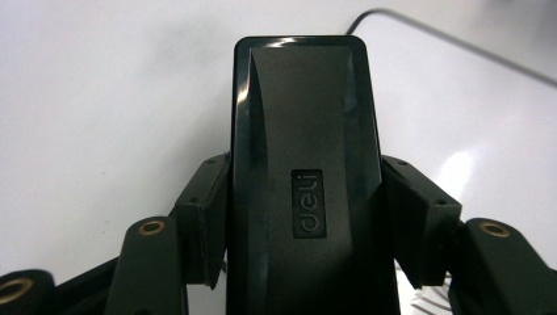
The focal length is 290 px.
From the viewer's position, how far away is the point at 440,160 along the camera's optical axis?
0.162m

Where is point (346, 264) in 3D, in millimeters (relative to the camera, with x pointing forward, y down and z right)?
(72, 27, 17)

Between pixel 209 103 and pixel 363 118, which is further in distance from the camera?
pixel 209 103

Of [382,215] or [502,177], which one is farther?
[502,177]

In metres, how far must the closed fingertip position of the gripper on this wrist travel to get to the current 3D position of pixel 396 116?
0.092

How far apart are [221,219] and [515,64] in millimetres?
228

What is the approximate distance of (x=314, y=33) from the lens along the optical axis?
0.664ft

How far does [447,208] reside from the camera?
6.2 cm

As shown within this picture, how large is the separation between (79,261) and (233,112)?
0.387 ft

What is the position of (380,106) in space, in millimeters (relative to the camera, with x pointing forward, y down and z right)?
(175, -31, 62)

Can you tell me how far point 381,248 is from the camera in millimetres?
74

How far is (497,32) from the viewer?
20.8cm

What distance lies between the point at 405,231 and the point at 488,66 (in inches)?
7.13

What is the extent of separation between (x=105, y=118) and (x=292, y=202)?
0.147 meters

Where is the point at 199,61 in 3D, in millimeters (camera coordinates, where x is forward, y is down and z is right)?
(190, -65, -53)

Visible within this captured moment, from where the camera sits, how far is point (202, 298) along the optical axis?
12.7 centimetres

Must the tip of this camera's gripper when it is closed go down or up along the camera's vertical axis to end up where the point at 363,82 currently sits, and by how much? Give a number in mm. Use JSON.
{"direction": "up", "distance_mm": 31}

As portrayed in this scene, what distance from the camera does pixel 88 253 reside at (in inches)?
5.48

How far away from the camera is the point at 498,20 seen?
0.213 meters

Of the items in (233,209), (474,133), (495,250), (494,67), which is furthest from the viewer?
(494,67)

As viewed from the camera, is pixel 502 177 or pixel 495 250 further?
pixel 502 177

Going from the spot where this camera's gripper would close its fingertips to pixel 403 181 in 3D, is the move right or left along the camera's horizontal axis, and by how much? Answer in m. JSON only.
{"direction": "right", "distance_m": 0.023}

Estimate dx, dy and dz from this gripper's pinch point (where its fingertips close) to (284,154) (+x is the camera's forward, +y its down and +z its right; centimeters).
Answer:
(-3.3, -0.8, -0.8)

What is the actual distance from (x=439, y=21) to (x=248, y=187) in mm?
215

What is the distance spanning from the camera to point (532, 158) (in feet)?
0.538

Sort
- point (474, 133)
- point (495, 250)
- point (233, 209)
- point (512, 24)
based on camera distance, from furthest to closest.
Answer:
point (512, 24), point (474, 133), point (233, 209), point (495, 250)

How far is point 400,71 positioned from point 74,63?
0.703 ft
